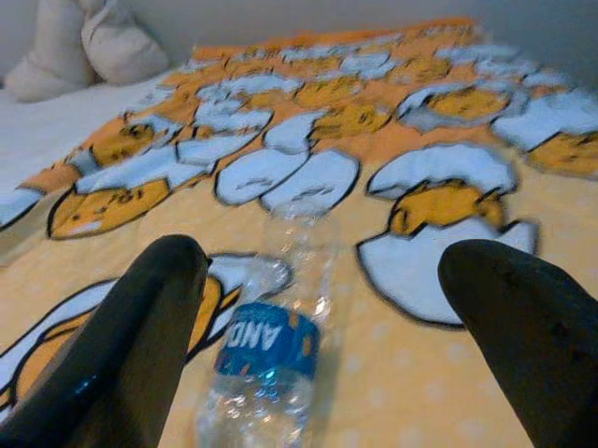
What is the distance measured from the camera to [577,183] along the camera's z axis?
32.9 centimetres

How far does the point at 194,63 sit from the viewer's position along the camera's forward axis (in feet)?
3.556

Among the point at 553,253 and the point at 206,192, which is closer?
the point at 553,253

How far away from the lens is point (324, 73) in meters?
0.796

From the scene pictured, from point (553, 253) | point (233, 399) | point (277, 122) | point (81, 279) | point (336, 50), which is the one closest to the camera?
point (233, 399)

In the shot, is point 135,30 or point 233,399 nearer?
point 233,399

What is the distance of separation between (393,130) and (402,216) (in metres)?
0.196

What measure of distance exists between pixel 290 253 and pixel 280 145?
0.238 m

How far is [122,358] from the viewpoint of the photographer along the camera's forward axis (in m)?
0.057

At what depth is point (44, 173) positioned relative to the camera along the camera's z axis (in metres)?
0.529

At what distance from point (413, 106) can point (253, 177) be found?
0.266 meters

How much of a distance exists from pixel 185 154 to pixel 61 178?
0.544 ft

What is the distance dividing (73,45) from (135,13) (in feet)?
0.685

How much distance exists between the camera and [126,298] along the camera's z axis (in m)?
0.068

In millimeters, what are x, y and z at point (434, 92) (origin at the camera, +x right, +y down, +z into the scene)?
(210, -197, 579)

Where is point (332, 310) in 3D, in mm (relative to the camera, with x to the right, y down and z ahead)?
(24, 62, 263)

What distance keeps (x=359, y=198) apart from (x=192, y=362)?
21.2 centimetres

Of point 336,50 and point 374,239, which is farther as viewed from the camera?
point 336,50

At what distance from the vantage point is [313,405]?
210 millimetres

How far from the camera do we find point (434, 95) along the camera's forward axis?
1.865 ft

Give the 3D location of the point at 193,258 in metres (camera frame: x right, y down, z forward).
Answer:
(-0.026, 0.009, 0.095)

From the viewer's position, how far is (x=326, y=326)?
25.4 centimetres

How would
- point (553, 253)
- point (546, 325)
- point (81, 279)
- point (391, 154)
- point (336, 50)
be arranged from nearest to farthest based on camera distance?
point (546, 325)
point (553, 253)
point (81, 279)
point (391, 154)
point (336, 50)
